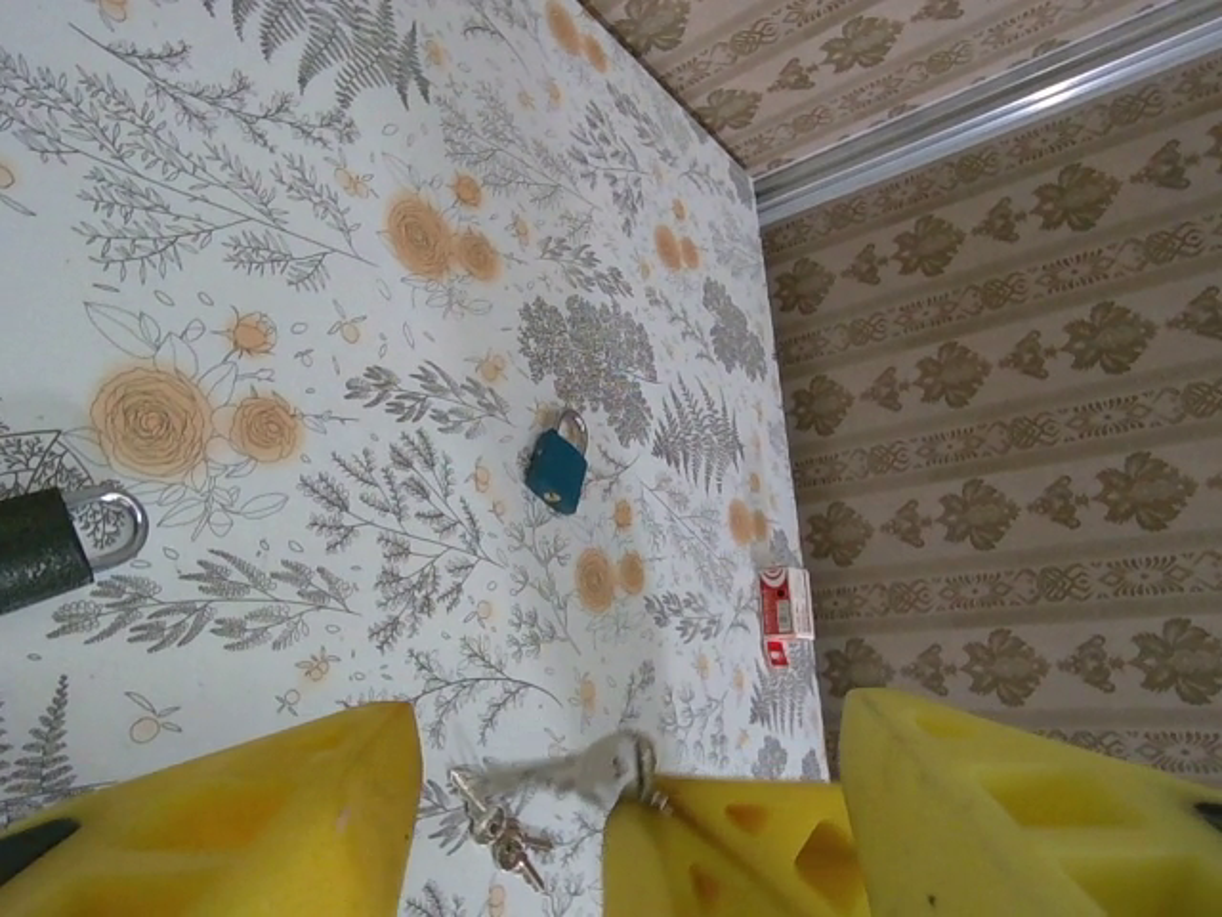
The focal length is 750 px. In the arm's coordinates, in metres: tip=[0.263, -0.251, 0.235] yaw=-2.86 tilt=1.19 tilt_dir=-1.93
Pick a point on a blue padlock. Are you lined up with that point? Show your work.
Blue padlock: at (558, 465)
Spot straight below the gripper: left of the image
Error right in the image ≈ 0.224 m
Error up in the image ≈ 0.156 m
Image right, in the arm's axes = (cos(yaw), sin(yaw)) = (cos(-2.86), sin(-2.86)) = (-0.961, -0.278)
Image up, in the arm's axes = (-sin(yaw), cos(yaw)) = (0.278, -0.961)
Move = error right * image right + error up * image up = 0.224 * (-0.961, -0.278) + 0.156 * (0.278, -0.961) = (-0.172, -0.212) m
Goal = tip + move = (0.263, -0.251) + (-0.172, -0.212) = (0.091, -0.463) m
Distance to move = sqrt((-0.172)^2 + (-0.212)^2) = 0.273 m
Lined up (within 0.02 m)? 0.273 >= 0.02, so no
